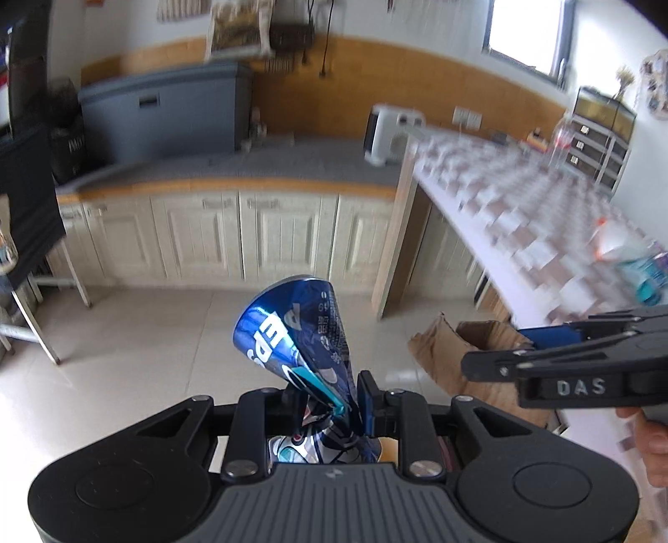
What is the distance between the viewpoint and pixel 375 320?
1.235 metres

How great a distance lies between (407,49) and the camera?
107.1 cm

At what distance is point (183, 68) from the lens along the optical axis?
794 millimetres

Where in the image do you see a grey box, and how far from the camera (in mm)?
[167,113], 897 mm

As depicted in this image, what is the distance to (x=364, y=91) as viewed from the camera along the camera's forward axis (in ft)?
4.012

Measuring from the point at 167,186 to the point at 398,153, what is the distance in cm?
86.6

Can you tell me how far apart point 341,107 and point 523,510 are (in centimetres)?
157.5

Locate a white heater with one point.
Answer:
[393, 134]

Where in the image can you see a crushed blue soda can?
(292, 334)

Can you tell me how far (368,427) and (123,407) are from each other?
40.53 inches

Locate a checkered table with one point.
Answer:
[522, 217]

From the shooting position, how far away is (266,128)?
1280mm

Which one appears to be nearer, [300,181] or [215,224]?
[300,181]

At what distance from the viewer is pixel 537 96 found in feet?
3.874

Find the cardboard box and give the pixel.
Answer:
(455, 355)

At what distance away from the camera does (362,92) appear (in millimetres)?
1225

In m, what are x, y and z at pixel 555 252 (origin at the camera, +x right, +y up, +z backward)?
(0.257, 0.062, -0.291)

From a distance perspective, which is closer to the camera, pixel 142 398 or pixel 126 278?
pixel 142 398

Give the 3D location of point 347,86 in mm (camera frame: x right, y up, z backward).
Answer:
(67, 1026, -1199)

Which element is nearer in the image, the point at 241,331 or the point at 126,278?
the point at 241,331

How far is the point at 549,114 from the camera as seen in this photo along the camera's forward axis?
124.3 cm

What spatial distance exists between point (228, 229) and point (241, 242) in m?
0.072
